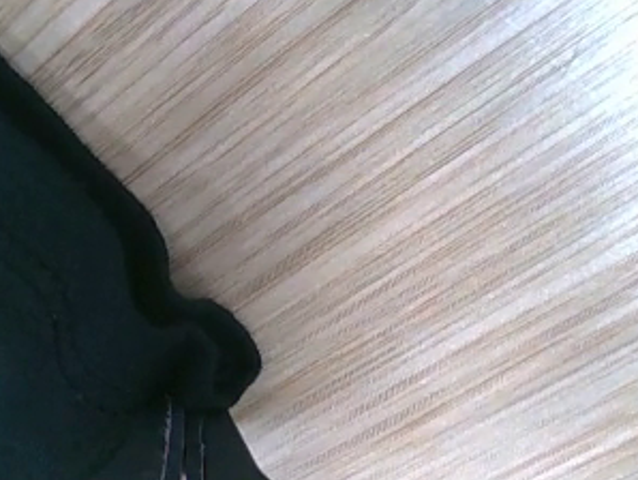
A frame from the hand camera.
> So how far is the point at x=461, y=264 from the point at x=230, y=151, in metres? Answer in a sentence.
The direct distance between the point at x=461, y=264 and the point at x=230, y=151 works out to 0.041 m.
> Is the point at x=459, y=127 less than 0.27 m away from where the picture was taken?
Yes.
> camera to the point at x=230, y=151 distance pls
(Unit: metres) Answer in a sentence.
Seen from the camera, the point at x=230, y=151 lies at a depth of 0.136 m.
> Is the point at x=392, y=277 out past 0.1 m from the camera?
Yes.
